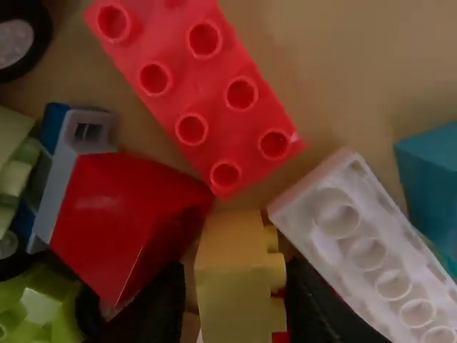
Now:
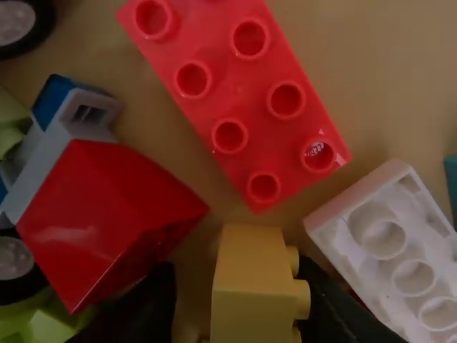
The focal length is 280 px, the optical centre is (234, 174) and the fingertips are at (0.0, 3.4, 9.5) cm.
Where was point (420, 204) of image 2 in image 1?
[370, 187]
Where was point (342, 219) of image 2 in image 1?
[301, 203]
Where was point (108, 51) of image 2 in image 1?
[92, 63]
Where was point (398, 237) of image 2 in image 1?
[353, 217]
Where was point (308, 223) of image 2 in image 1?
[270, 208]
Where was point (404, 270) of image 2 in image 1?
[360, 247]
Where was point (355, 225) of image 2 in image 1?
[314, 208]
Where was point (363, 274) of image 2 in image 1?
[324, 253]
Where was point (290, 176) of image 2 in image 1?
[250, 164]
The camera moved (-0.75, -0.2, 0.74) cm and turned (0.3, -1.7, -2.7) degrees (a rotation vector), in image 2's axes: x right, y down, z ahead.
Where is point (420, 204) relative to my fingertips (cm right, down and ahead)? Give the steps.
In image 1: (370, 187)
Lens distortion: small
With the camera's turn undone = (370, 187) rotated by (-0.3, 1.7, 2.7) degrees = (380, 195)
Shift in x = 380 - 420 = -40 px
Pixels from centre = 380 - 234 = 146 px
Depth = (focal length * move right - pixels from centre * move ahead) / shift = (280 * (-0.75) - 146 * 0.74) / (-40) = (-210 - 108.04) / (-40) = -318.04 / (-40) = 8.0 cm
Right of the camera = (x - centre x) * depth / focal length = (420 - 234) * 8.0 / 280 = 5.3 cm
Down from the camera = (y - centre y) * depth / focal length = (204 - 174) * 8.0 / 280 = 0.9 cm
Offset = (right, down, depth) - fingertips = (5.3, 0.9, 8.0) - (0.0, 3.4, 9.5) = (5.3, -2.5, -1.5) cm
Between the fingers? no
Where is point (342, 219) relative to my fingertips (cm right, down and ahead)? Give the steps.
In image 1: (301, 203)
Lens distortion: small
With the camera's turn undone = (301, 203) rotated by (-0.3, 1.7, 2.7) degrees = (308, 208)
Shift in x = 308 - 342 = -34 px
Pixels from centre = 308 - 234 = 74 px
Depth = (focal length * move right - pixels from centre * move ahead) / shift = (280 * (-0.75) - 74 * 0.74) / (-34) = (-210 - 54.76) / (-34) = -264.76 / (-34) = 7.8 cm
Right of the camera = (x - centre x) * depth / focal length = (342 - 234) * 7.8 / 280 = 3.0 cm
Down from the camera = (y - centre y) * depth / focal length = (219 - 174) * 7.8 / 280 = 1.3 cm
Offset = (right, down, depth) - fingertips = (3.0, 1.3, 7.8) - (0.0, 3.4, 9.5) = (3.0, -2.1, -1.7) cm
Between the fingers? no
